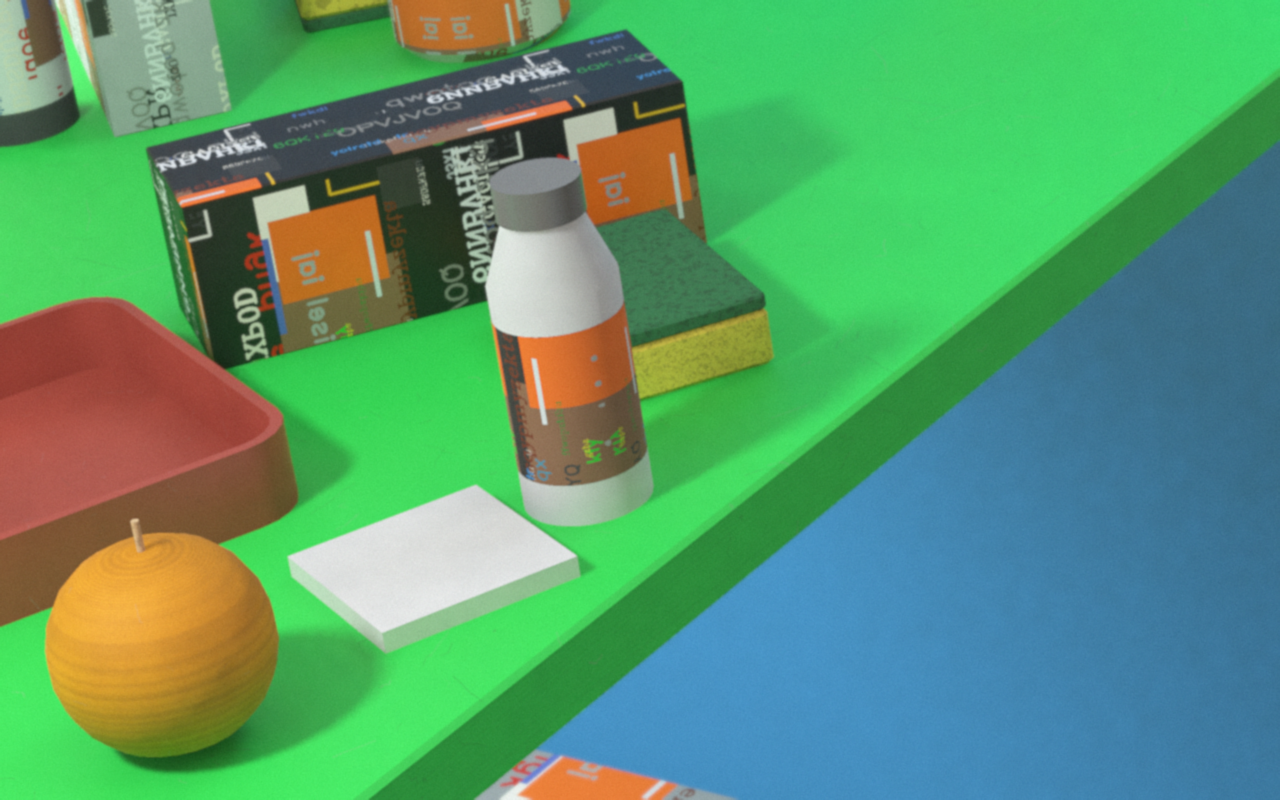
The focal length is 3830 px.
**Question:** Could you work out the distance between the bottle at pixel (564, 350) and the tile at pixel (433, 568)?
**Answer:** approx 0.08m

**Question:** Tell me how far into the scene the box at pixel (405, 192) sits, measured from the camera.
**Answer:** That's 1.42m.

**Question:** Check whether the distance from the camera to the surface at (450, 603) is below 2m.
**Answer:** Yes.

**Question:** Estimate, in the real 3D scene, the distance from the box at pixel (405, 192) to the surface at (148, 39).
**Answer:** About 0.28m apart.

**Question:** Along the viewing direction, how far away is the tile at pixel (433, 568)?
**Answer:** Roughly 1.24m.

